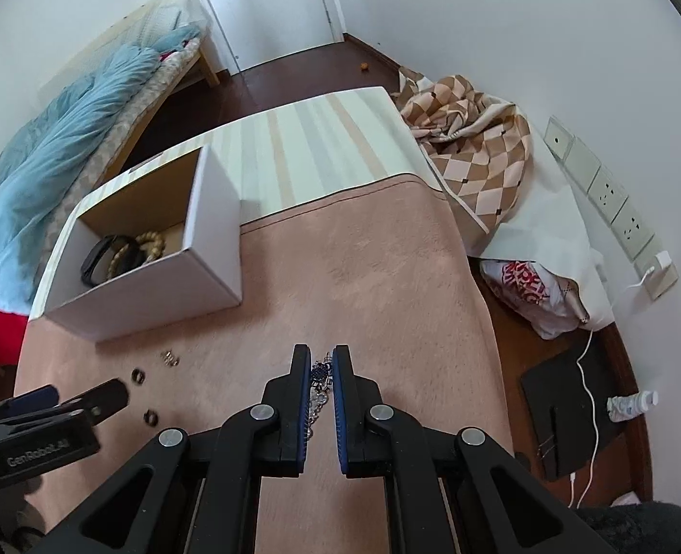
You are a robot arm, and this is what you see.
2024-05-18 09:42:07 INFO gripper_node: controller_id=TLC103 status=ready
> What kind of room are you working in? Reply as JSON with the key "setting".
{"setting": "bedroom"}
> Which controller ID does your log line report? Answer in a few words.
TLC103
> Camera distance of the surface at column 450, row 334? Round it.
17cm
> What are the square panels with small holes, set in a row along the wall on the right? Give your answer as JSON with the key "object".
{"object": "power sockets"}
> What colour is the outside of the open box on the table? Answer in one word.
White
